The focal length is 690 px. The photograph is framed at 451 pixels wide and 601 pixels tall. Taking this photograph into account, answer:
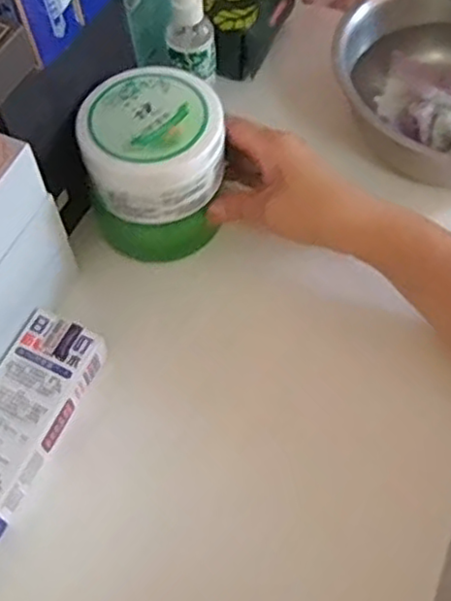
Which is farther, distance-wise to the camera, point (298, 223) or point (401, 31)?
point (401, 31)

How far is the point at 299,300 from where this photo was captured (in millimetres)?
508

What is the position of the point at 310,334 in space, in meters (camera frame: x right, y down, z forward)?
(0.061, 0.023, 0.503)

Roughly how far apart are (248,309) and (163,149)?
0.14 meters

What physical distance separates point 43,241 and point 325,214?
0.602 feet

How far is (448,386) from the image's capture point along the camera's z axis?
477 millimetres

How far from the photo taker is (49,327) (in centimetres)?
45.4

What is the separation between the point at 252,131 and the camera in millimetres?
454

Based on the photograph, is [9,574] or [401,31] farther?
[401,31]

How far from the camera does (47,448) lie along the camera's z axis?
0.44 meters

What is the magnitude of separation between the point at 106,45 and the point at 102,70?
18 millimetres

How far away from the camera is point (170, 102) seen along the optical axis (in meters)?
0.44

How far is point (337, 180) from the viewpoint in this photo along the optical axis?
44.6 centimetres

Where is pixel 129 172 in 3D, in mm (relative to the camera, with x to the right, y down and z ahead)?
(-60, -81, 419)

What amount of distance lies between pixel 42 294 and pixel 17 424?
86mm

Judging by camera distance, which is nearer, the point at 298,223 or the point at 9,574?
the point at 9,574

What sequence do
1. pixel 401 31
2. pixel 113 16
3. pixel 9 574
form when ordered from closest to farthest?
pixel 9 574 < pixel 113 16 < pixel 401 31

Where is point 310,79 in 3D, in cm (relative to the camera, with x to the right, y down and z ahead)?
(8.2, -21.3, 64.4)

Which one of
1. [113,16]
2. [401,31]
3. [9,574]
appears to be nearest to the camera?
[9,574]

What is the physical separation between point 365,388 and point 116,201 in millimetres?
214

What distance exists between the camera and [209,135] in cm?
43.2

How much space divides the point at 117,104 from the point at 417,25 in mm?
290

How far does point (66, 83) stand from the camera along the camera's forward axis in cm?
42.7
